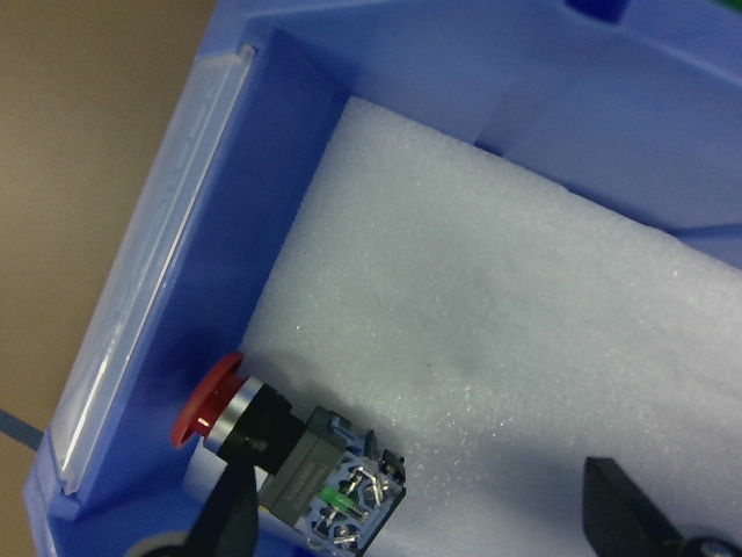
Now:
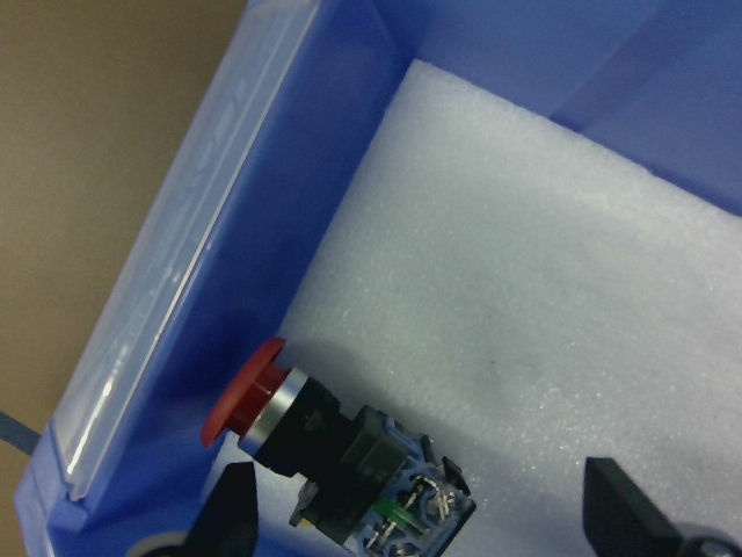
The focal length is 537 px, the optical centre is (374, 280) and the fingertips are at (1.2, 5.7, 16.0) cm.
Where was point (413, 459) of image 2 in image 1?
[351, 454]
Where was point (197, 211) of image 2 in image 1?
[157, 243]
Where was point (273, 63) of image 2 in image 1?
[213, 116]
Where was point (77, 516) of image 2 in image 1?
[70, 508]
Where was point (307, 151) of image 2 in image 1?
[252, 189]
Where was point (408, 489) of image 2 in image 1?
[348, 479]
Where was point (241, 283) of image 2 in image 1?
[200, 307]
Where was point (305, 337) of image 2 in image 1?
[264, 347]
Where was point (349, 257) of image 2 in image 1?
[300, 276]
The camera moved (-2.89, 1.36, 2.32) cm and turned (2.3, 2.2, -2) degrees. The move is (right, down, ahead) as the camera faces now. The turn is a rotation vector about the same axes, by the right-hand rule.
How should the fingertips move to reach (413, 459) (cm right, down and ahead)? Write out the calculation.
Match in image 1: (351, 454)
Lens distortion: small
With the camera's turn undone = (351, 454) rotated by (-2.3, -2.2, 2) degrees = (323, 477)
Shift in x = 323 − 413 = -90 px
Pixels from centre = 323 − 374 = -51 px
Depth = (focal length × move right − pixels from centre × move ahead) ÷ shift = (537 × (-2.89) − (-51) × 2.32) ÷ (-90) = (-1551.93 − (-118.32)) ÷ (-90) = -1433.61 ÷ (-90) = 15.9 cm
Right of the camera = (x − centre x) × depth ÷ focal length = (413 − 374) × 15.9 ÷ 537 = 1.2 cm
Down from the camera = (y − centre y) × depth ÷ focal length = (459 − 280) × 15.9 ÷ 537 = 5.3 cm
From the fingertips = (right, down, depth) − fingertips = (1.2, 5.3, 15.9) − (1.2, 5.7, 16.0) = (0.0, -0.4, -0.1) cm
Is that point where the fingertips would close? yes
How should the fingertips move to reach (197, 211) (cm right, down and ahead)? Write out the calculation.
Match in image 1: (157, 243)
Lens distortion: small
With the camera's turn undone = (157, 243) rotated by (-2.3, -2.2, 2) degrees = (134, 256)
Shift in x = 134 − 197 = -63 px
Pixels from centre = 134 − 374 = -240 px
Depth = (focal length × move right − pixels from centre × move ahead) ÷ shift = (537 × (-2.89) − (-240) × 2.32) ÷ (-63) = (-1551.93 − (-556.8)) ÷ (-63) = -995.13 ÷ (-63) = 15.8 cm
Right of the camera = (x − centre x) × depth ÷ focal length = (197 − 374) × 15.8 ÷ 537 = -5.2 cm
Down from the camera = (y − centre y) × depth ÷ focal length = (211 − 280) × 15.8 ÷ 537 = -2.0 cm
From the fingertips = (right, down, depth) − fingertips = (-5.2, -2.0, 15.8) − (1.2, 5.7, 16.0) = (-6.4, -7.7, -0.2) cm
Is that point where the fingertips would close? no
